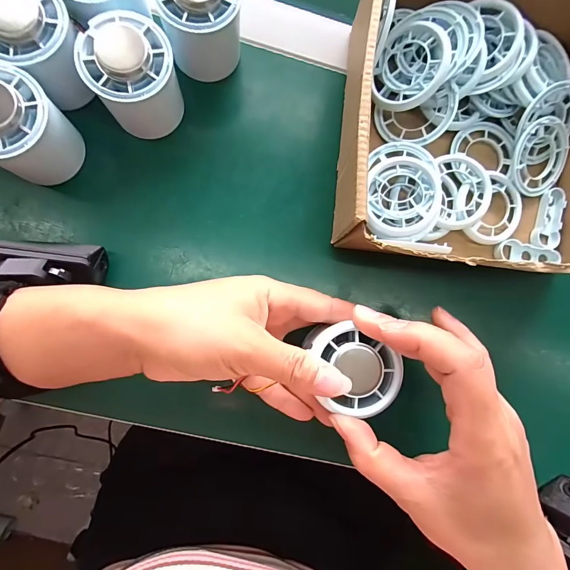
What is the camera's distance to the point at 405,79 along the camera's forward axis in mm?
252

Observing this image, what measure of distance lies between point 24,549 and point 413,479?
3.582ft

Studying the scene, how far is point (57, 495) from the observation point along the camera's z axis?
0.865m

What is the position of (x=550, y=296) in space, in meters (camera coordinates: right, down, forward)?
(0.298, 0.013, 0.376)

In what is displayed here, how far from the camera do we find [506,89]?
0.834 ft

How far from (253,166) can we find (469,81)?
16.9 centimetres

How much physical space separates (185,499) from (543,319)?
498 millimetres

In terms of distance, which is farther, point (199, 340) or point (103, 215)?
point (103, 215)

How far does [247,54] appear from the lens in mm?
262

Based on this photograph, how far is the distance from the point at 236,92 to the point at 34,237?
7.27 inches

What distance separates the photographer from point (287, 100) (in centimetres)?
26.8

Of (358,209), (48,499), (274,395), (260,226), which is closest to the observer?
(358,209)

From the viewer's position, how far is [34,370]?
0.174 metres

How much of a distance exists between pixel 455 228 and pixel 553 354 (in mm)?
224

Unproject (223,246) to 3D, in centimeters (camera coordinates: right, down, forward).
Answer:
(-4.6, -2.9, 25.0)

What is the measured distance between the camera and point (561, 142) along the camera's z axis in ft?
0.878

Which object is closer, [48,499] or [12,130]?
[12,130]

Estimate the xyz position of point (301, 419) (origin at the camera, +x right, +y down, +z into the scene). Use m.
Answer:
(0.011, 0.092, 0.228)

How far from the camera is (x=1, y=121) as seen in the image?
0.185 meters

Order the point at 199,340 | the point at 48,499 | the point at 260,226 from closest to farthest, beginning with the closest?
the point at 199,340 < the point at 260,226 < the point at 48,499

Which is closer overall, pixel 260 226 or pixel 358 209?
pixel 358 209

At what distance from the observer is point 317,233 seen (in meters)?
0.259

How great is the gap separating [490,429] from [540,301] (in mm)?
308
